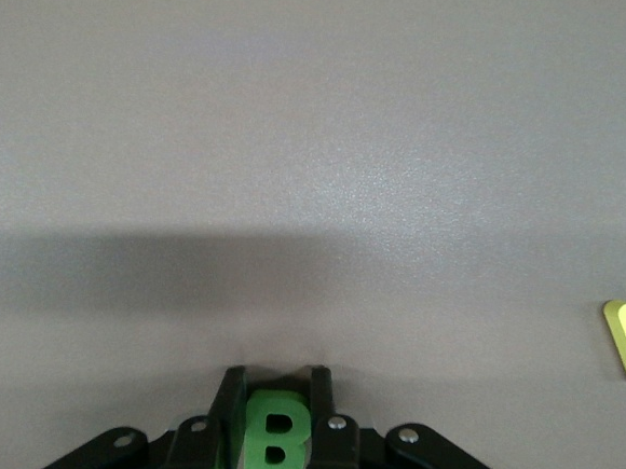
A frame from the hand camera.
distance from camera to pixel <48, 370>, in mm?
152

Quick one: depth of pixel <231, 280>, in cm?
15.6

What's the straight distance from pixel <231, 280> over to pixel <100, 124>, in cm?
7.6

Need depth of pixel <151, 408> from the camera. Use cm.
15.4

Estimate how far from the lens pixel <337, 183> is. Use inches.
6.2

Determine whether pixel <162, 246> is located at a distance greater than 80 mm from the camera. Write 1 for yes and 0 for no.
1

